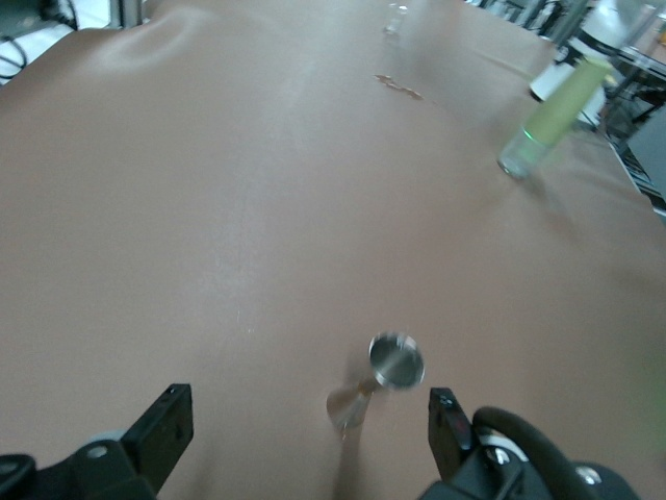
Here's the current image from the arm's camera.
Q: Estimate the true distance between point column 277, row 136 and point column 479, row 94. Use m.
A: 0.653 meters
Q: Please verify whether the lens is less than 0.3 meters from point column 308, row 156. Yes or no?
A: No
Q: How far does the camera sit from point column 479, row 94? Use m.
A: 1.042 meters
